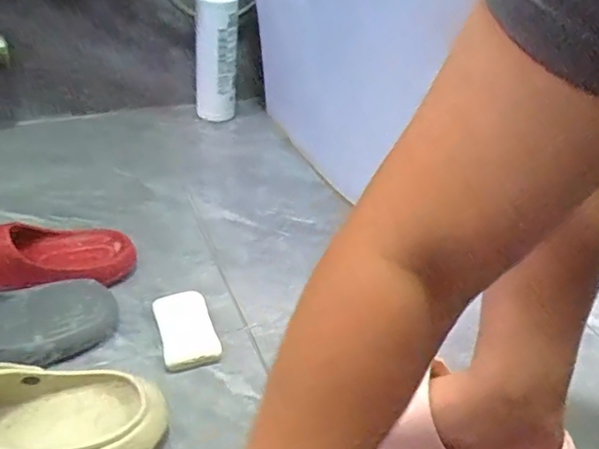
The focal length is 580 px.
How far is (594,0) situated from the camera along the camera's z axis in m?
0.23

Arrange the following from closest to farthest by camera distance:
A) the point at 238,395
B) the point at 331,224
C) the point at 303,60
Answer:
the point at 238,395 < the point at 331,224 < the point at 303,60

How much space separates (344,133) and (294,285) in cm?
73.0

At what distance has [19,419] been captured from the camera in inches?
20.73

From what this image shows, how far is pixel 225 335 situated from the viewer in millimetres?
656

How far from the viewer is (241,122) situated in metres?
1.15

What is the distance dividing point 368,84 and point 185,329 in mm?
926

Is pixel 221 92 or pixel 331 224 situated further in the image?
pixel 221 92

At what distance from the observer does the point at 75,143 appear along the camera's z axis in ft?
3.37

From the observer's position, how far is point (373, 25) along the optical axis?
1301 mm

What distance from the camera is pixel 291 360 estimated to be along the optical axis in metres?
0.32

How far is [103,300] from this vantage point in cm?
66.3

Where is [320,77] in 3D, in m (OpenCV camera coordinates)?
(0.046, -0.329, 1.287)

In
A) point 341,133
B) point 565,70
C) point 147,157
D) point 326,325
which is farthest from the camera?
point 341,133

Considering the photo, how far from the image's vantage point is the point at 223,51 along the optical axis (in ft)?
3.43

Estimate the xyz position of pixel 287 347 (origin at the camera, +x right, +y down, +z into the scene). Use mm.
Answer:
(-7, 69, 322)

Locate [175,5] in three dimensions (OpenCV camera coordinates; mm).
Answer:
(-229, -405, 1062)

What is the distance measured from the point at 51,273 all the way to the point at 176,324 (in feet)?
0.53

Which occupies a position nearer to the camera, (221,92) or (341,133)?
(221,92)

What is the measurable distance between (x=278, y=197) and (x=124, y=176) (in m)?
0.27

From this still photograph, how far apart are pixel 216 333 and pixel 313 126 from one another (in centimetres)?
75.7

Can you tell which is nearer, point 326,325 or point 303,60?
point 326,325

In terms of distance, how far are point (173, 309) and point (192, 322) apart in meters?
0.03
